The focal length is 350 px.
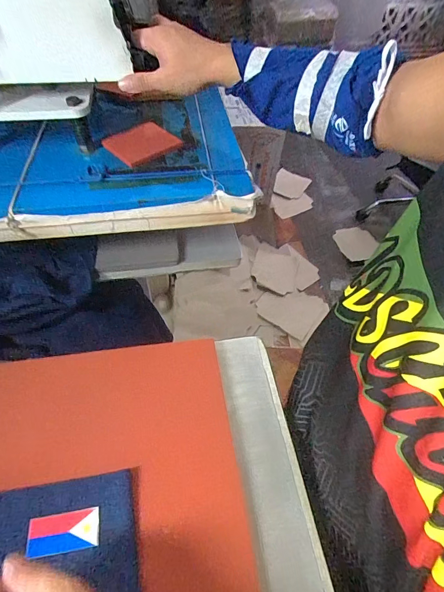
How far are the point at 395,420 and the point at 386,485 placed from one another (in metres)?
0.052

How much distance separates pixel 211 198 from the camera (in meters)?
0.462

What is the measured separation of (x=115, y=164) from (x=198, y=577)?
0.497m

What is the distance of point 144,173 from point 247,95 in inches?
6.59

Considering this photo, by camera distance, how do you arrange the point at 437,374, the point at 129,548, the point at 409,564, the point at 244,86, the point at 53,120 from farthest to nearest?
the point at 53,120 → the point at 244,86 → the point at 129,548 → the point at 409,564 → the point at 437,374

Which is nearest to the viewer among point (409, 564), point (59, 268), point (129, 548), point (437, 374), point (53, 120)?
point (437, 374)

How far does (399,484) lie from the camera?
0.235 metres

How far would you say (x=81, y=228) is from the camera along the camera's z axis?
0.468 meters

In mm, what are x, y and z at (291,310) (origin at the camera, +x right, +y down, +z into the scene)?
(325, 68, 1624)

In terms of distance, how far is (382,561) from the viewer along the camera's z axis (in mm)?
269

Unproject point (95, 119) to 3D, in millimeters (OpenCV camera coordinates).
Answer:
(-184, -256, 504)

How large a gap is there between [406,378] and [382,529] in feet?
0.409

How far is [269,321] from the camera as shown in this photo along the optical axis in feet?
5.143

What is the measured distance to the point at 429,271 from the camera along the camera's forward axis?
8.54 inches

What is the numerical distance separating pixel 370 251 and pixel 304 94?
5.585 feet

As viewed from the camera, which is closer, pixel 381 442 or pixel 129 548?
pixel 381 442

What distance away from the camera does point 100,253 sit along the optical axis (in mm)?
557

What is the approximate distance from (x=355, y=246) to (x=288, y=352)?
2.749 ft

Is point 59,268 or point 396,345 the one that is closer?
point 396,345

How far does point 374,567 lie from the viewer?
0.287 metres

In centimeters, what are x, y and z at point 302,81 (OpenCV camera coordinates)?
(9.0, -23.9, 38.7)

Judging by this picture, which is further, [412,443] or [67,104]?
[67,104]

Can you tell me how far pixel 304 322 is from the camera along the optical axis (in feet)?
5.227
